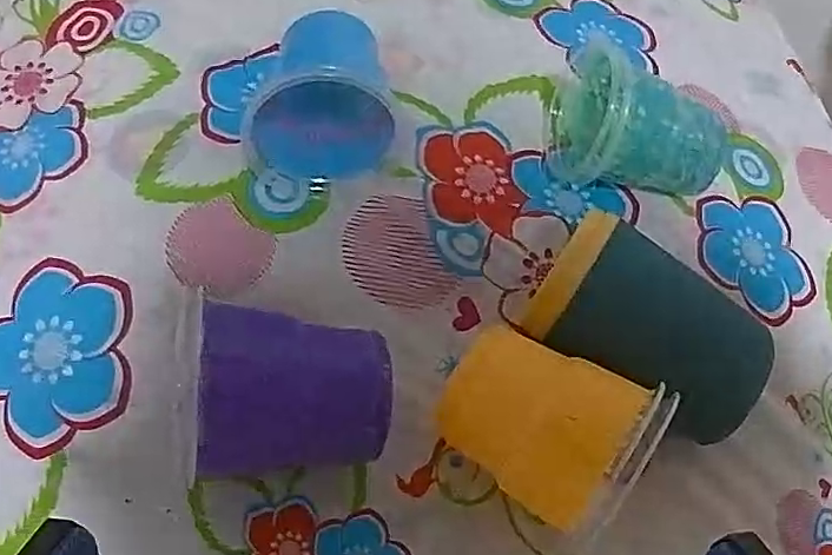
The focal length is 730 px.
If a detector's box slid from the purple cup near (x=289, y=390) onto the dark teal cup near (x=660, y=341) by mistake, did it slide left or right?
Right.
Which direction should the purple cup near (x=289, y=390) be nudged, right or left, to bring it sideways toward the dark teal cup near (x=660, y=341) in the picture?
Right.
